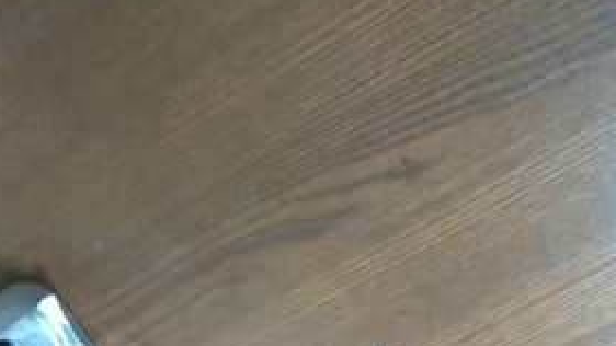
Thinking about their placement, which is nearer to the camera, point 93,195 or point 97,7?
point 97,7

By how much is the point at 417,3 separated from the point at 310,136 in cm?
7.1

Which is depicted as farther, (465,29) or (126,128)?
(126,128)

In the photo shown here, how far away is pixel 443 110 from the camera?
288mm

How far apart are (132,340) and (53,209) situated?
0.070m

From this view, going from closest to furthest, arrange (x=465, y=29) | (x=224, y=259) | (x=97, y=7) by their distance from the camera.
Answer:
(x=465, y=29), (x=97, y=7), (x=224, y=259)

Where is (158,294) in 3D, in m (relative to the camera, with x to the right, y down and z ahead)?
(-0.066, 0.054, 0.331)

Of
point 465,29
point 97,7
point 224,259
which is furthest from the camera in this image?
point 224,259

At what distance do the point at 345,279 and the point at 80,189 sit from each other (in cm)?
12.3

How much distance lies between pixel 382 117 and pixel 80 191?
5.44 inches

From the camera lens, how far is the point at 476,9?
0.275 meters

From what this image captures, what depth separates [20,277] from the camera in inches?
13.40

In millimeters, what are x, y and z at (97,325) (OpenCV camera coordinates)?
(-95, 69, 340)

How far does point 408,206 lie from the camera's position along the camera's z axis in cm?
30.1

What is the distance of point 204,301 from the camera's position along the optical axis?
1.076 ft

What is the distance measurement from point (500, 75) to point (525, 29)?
0.81 inches

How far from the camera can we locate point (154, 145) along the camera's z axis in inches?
12.31

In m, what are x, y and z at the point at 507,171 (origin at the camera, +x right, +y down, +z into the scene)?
(0.083, -0.001, 0.290)

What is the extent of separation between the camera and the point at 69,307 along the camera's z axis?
340mm

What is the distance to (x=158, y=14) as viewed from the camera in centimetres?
29.7

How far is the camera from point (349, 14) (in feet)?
0.931

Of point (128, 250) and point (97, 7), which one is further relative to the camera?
point (128, 250)

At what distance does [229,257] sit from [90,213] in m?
0.065
